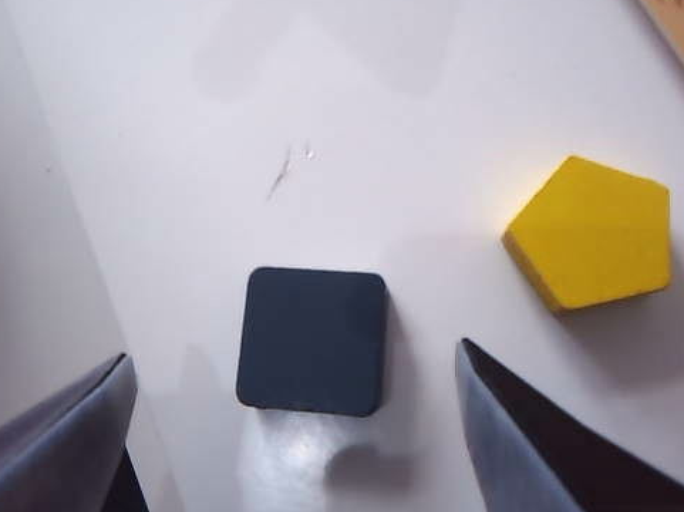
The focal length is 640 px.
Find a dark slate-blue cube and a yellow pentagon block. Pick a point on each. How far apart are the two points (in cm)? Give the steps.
Dark slate-blue cube: pixel (314, 323), depth ≈ 15.3 cm
Yellow pentagon block: pixel (589, 241), depth ≈ 14.7 cm
Gap across the image ≈ 6.5 cm
Depth gap = 15.3 − 14.7 = 0.6 cm
Total distance = √(gap across the image² + depth gap²) = √(6.5² + 0.6²) = 6.5 cm
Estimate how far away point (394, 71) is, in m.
0.182
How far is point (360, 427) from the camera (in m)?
0.163
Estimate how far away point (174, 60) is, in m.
0.190
